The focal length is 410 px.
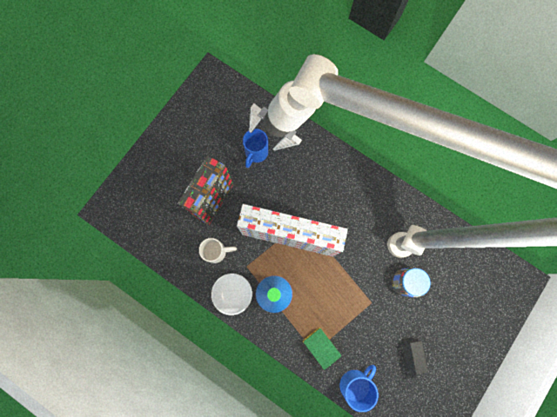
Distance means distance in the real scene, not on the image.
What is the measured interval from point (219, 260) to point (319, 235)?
32.8 cm

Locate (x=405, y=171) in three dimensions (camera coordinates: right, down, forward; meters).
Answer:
(0.613, -0.179, 2.001)

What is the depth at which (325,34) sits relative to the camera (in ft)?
6.983

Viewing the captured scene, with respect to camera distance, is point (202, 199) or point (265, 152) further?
point (265, 152)

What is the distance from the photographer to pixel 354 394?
1.182 meters

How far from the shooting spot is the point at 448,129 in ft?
1.827

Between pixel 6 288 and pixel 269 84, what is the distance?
1.451m

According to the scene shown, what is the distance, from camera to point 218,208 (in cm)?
126.8

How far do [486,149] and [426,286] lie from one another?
679mm

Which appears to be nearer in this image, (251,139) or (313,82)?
(313,82)

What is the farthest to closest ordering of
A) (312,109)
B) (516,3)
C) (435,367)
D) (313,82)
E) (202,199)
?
(516,3)
(435,367)
(202,199)
(312,109)
(313,82)

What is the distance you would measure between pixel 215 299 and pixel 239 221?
0.286 metres

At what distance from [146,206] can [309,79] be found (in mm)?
807

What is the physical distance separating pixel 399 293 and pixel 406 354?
0.573 feet

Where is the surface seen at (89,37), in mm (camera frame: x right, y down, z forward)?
(-966, -873, 2110)

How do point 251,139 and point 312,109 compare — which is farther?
point 251,139

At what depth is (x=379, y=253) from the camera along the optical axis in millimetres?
1260

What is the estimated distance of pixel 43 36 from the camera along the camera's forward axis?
6.919 feet

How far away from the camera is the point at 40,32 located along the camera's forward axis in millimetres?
2112

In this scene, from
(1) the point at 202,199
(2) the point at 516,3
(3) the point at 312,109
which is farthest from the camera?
(2) the point at 516,3

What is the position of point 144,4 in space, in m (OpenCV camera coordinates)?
(-0.694, -1.060, 2.147)

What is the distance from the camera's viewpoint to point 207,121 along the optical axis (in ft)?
4.365

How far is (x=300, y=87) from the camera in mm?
639
